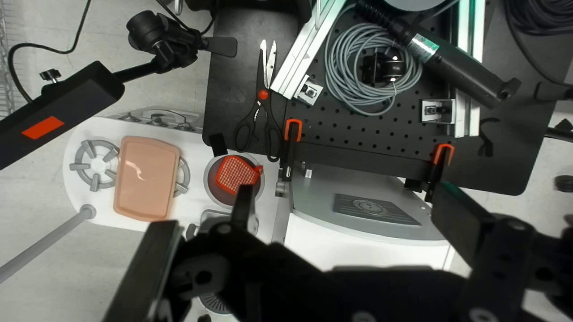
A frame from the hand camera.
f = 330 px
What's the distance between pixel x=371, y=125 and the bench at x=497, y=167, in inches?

It's about 9.7 inches.

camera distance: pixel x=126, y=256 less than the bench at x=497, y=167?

no

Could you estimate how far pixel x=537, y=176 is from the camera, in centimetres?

Close to 133.5 centimetres.

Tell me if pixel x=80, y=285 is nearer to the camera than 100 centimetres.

no

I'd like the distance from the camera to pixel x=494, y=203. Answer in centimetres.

Estimated at 136.4 centimetres.

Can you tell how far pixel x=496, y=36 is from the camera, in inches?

21.5 inches from the camera.

